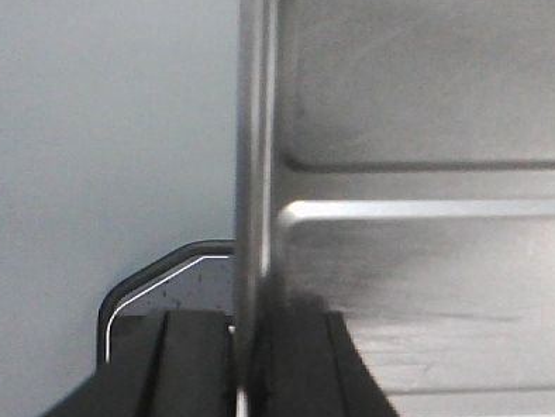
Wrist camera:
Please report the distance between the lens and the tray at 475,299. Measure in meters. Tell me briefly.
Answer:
The tray at 475,299 has a depth from the camera of 0.146 m.
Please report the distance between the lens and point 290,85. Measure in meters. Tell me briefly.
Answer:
Point 290,85 has a depth from the camera of 0.127 m.
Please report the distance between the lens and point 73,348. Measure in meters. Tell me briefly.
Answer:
Point 73,348 has a depth from the camera of 0.989 m.
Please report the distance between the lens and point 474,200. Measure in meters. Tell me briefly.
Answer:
Point 474,200 has a depth from the camera of 0.140 m.
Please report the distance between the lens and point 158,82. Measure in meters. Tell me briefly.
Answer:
Point 158,82 has a depth from the camera of 0.892 m.
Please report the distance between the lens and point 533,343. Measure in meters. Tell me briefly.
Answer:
Point 533,343 has a depth from the camera of 0.153 m.
